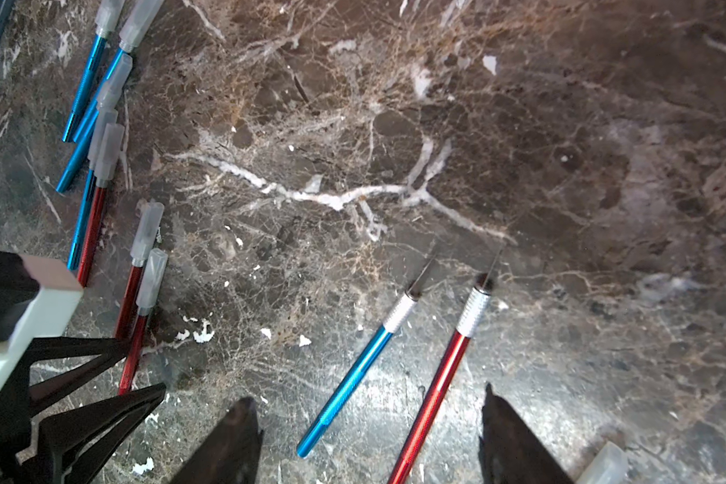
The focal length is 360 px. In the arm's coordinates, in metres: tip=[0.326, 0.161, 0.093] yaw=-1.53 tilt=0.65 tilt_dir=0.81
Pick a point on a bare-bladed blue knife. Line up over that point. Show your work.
Bare-bladed blue knife: at (346, 384)
Spot straight below the gripper: (450, 323)
Offset right in the image ≈ -0.054 m
Offset up in the image ≈ -0.036 m
Image right, in the arm's axes = (cos(yaw), sin(yaw)) = (cos(-1.53), sin(-1.53)) = (0.041, -0.999)
Image up, in the arm's axes = (-sin(yaw), cos(yaw)) = (0.999, 0.041)
Move = offset right × image right + offset up × image up = -0.054 × (0.041, -0.999) + (-0.036) × (0.999, 0.041) = (-0.038, 0.052) m
Goal = tip + move = (0.326, 0.161) + (-0.038, 0.052) = (0.288, 0.213) m
Distance to move = √((-0.038)² + 0.052²) = 0.064 m
Lined up before moving (within 0.02 m)? 0.064 ≥ 0.02, so no
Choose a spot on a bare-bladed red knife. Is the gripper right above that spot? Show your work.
Bare-bladed red knife: at (436, 389)
Spot straight below the gripper: (450, 323)
Offset right in the image ≈ -0.005 m
Offset up in the image ≈ -0.028 m
Image right, in the arm's axes = (cos(yaw), sin(yaw)) = (cos(-1.53), sin(-1.53)) = (0.041, -0.999)
Image up, in the arm's axes = (-sin(yaw), cos(yaw)) = (0.999, 0.041)
Move = offset right × image right + offset up × image up = -0.005 × (0.041, -0.999) + (-0.028) × (0.999, 0.041) = (-0.028, 0.004) m
Goal = tip + move = (0.326, 0.161) + (-0.028, 0.004) = (0.298, 0.165) m
Distance to move = √((-0.028)² + 0.004²) = 0.028 m
Lined up (within 0.02 m)? 0.028 ≥ 0.02, so no
